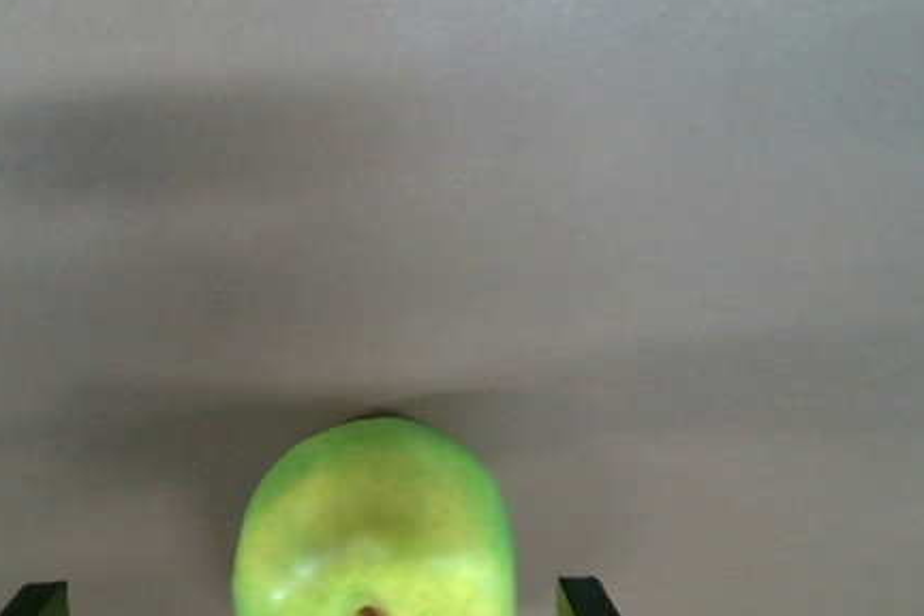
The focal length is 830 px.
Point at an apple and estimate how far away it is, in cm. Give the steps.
Position in the image: (375, 574)
Endpoints: (233, 609), (511, 539)
Size in pixels = √((511 − 233)² + (609 − 539)²) = 287 px
Real size ≈ 7.3 cm
Depth = focal length × real size ÷ size in pixels = 830 × 7.3 ÷ 287 = 21.1 cm
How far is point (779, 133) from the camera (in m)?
0.229
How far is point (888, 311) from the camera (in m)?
0.244
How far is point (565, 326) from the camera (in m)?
0.249
